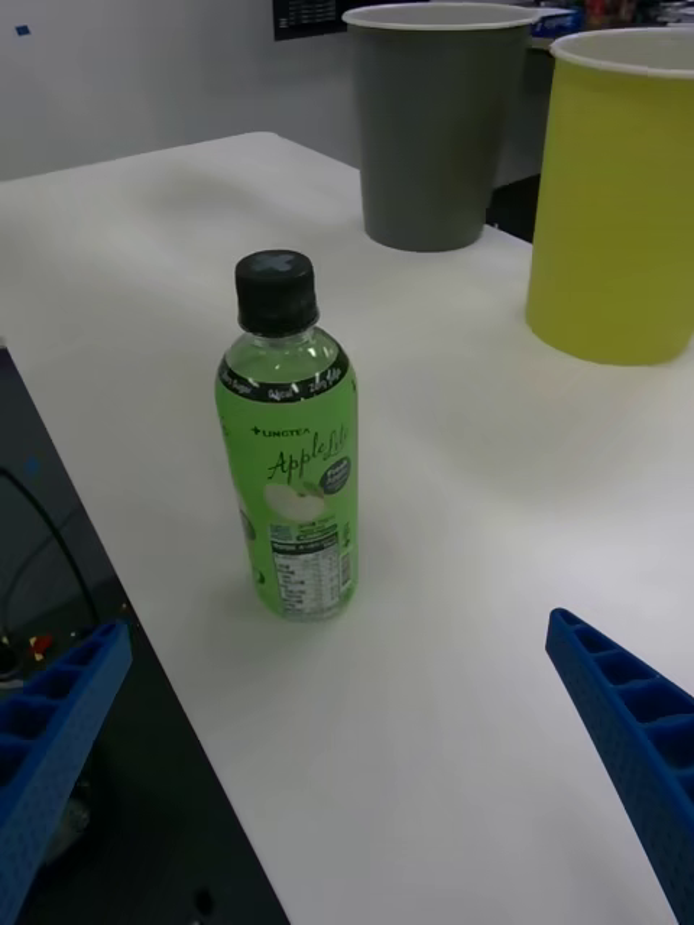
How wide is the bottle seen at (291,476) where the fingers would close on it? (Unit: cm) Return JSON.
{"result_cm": 6.0}
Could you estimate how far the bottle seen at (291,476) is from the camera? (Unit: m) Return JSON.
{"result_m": 0.247}
